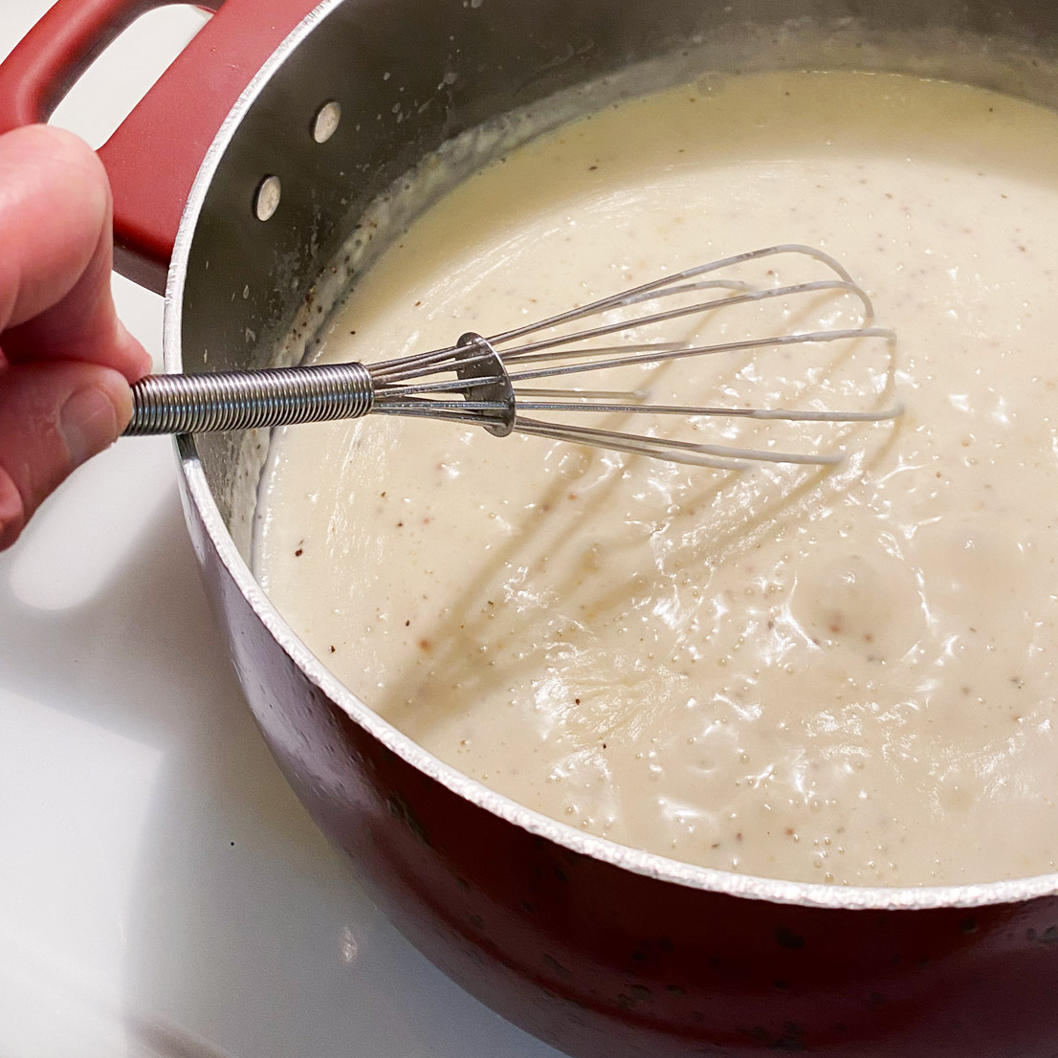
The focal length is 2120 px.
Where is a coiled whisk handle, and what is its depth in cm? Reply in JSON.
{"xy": [249, 399], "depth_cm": 36.4}
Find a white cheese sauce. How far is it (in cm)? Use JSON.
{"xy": [907, 585], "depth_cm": 45.2}
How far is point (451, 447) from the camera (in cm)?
47.8
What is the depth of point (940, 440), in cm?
47.6
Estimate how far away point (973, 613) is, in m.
0.448
